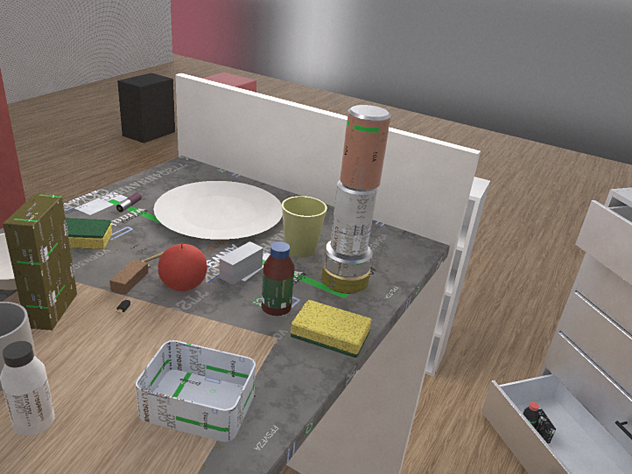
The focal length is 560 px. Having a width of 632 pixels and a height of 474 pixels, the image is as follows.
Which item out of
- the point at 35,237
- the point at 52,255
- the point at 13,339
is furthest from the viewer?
the point at 52,255

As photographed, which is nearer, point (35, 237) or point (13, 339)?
point (13, 339)

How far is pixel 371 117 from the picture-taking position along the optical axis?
833mm

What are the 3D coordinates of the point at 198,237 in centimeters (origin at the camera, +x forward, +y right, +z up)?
(107.0, -22.5, -0.1)

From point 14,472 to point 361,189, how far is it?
0.593m

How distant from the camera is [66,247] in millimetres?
851

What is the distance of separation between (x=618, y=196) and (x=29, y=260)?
1.565m

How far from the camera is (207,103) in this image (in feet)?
4.399

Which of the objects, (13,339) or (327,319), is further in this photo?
(327,319)

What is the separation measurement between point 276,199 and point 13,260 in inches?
23.04

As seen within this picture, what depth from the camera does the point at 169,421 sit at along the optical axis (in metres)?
0.688

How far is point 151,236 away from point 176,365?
383 millimetres

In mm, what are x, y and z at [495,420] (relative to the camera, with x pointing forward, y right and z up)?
(1928, 616, -631)

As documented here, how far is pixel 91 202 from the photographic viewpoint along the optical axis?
1.187 m

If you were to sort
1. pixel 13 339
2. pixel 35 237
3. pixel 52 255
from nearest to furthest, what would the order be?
pixel 13 339 → pixel 35 237 → pixel 52 255

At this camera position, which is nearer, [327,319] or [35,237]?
[35,237]

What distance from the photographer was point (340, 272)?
951mm

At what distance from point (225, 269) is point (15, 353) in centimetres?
39.5

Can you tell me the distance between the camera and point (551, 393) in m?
2.078

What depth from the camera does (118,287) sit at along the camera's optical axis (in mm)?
917

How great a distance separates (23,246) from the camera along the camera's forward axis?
75.7 centimetres

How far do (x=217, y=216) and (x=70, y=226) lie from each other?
0.284 meters

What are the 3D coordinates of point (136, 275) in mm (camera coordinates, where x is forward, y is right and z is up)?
(940, -302, -65)
